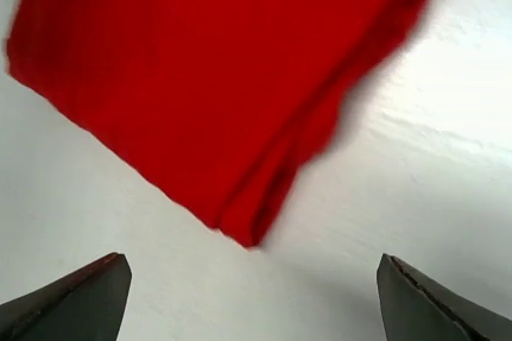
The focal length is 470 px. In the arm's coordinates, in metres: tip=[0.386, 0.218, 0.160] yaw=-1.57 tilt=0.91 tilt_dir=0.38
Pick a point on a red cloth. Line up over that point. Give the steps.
Red cloth: pixel (207, 46)
Going straight down, the gripper lands at: (364, 229)
Error right in the picture ~ -0.104 m
Error up in the picture ~ 0.116 m
Picture right, in the arm's axes = (cos(yaw), sin(yaw)) = (cos(-1.57), sin(-1.57)) = (0.001, -1.000)
Picture up, in the arm's axes = (-sin(yaw), cos(yaw)) = (1.000, 0.001)
Move = error right * picture right + error up * picture up = -0.104 * (0.001, -1.000) + 0.116 * (1.000, 0.001) = (0.116, 0.104) m
Target = tip + move = (0.386, 0.218) + (0.116, 0.104) = (0.502, 0.322) m
Length of the move = sqrt(0.116**2 + 0.104**2) = 0.156 m
Lined up to begin with (within 0.02 m)? 0.156 >= 0.02, so no
